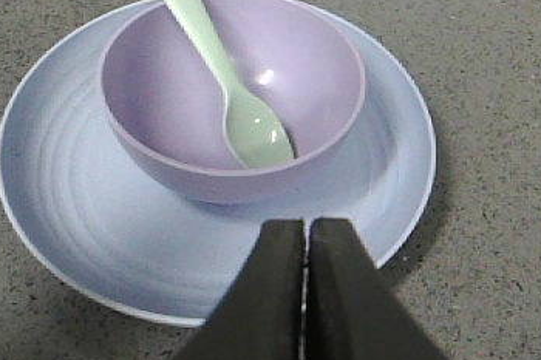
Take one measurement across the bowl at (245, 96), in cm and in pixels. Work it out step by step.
Physical size: about 12.4 cm
Edge pixels: (104, 96), (364, 96)
Size in pixels = 364 - 104 = 260 px
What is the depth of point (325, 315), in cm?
9.0
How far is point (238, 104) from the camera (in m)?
0.396
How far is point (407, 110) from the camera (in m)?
0.412
